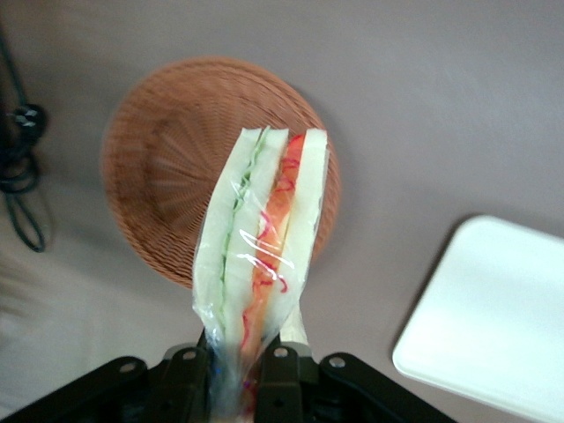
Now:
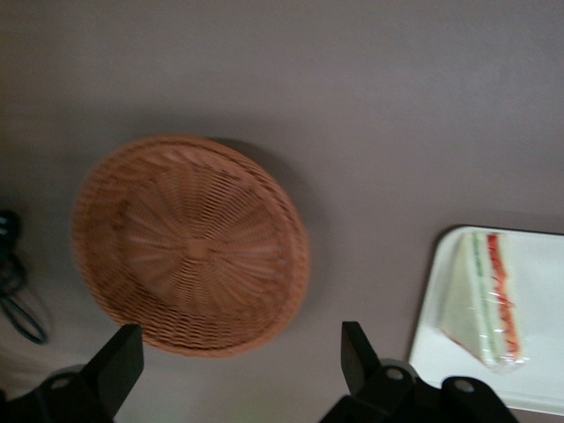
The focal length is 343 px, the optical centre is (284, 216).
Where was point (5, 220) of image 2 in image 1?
[35, 113]
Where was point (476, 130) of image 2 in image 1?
[522, 125]
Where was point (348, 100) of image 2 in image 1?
[410, 69]
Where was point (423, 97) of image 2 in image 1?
[482, 82]
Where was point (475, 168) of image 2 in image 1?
[511, 162]
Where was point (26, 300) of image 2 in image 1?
[33, 203]
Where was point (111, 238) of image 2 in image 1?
[141, 155]
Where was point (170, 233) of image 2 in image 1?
[201, 164]
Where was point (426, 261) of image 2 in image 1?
[442, 243]
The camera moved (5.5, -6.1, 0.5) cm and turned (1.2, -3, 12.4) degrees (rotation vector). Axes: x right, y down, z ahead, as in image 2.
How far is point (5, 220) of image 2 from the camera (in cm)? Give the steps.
In image 1: (35, 113)
Lens distortion: small
Without the rotation = (35, 113) rotated by (-1.2, 3, -12.4) degrees = (48, 176)
Disparity in y = 176 - 220 = -44 px
Pixels from centre = 176 - 216 = -40 px
Depth = (focal length × move down - pixels from centre × move ahead) / disparity = (343 × (-6.1) - (-40) × 0.5) / (-44) = (-2092.3 - (-20)) / (-44) = -2072.3 / (-44) = 47.1 cm
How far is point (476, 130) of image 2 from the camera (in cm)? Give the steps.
In image 1: (522, 125)
Lens distortion: small
Without the rotation = (522, 125) rotated by (-1.2, 3, -12.4) degrees = (522, 77)
Disparity in y = 77 - 130 = -53 px
Pixels from centre = 77 - 216 = -139 px
Depth = (focal length × move down - pixels from centre × move ahead) / disparity = (343 × (-6.1) - (-139) × 0.5) / (-53) = (-2092.3 - (-69.5)) / (-53) = -2022.8 / (-53) = 38.2 cm
